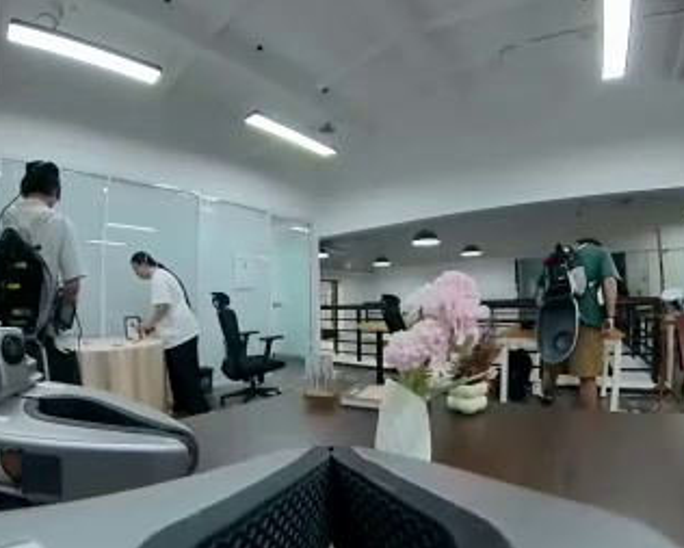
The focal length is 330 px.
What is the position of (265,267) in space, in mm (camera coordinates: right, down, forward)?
(-1083, -93, 4536)

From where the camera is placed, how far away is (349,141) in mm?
4993

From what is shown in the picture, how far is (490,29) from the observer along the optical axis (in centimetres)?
277.2

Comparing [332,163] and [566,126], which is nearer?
[566,126]

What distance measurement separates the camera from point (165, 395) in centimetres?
244.5

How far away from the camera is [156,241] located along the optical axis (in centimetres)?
336.6

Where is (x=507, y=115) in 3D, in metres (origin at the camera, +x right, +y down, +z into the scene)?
(2.067, -1.973, 3.636)

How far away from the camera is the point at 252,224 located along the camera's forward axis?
14.552ft

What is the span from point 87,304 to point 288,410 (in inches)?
117.33

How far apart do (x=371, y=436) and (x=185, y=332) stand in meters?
2.348

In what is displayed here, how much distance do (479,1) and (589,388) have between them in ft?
11.255

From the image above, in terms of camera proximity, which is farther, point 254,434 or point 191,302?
point 191,302

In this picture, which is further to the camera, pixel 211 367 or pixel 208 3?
pixel 211 367

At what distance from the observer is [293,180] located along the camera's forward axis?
5.070m

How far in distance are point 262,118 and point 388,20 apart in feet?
5.228

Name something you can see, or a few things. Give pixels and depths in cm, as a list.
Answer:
- vase [403,425]: 36.4 cm

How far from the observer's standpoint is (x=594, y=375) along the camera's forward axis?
76.21 inches

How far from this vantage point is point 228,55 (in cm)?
296.2
